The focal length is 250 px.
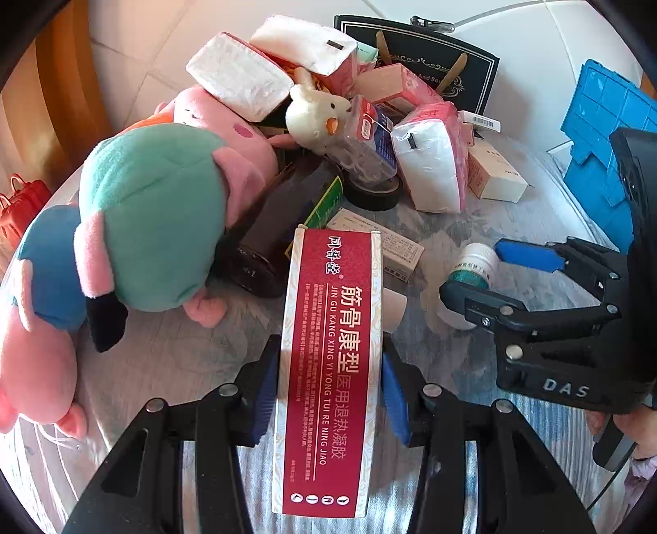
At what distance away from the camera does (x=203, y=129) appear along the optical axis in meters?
0.129

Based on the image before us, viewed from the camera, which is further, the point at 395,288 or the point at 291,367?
the point at 395,288

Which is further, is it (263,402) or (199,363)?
(199,363)

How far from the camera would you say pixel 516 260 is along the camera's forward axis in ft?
0.505

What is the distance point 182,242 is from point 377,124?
185 millimetres

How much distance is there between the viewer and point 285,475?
8.2cm

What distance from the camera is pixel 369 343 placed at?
0.343ft

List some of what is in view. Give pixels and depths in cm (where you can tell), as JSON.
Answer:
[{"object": "long red medicine box", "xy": [328, 431], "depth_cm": 9.1}, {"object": "bottle", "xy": [472, 262], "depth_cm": 15.0}, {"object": "blue crate", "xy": [604, 136]}]

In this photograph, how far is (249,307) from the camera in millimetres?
159

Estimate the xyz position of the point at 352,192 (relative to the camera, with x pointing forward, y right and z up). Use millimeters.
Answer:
(212, 22, 75)

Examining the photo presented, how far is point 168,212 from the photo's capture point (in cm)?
9.4

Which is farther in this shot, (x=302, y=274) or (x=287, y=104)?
(x=287, y=104)

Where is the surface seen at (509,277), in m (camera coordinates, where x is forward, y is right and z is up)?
(0.184, 0.164, 0.001)

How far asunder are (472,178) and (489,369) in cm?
21.7

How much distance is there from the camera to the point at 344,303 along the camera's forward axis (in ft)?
0.364

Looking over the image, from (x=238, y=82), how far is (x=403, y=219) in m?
0.182

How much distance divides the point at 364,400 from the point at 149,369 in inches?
5.44

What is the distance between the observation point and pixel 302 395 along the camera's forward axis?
9.7cm
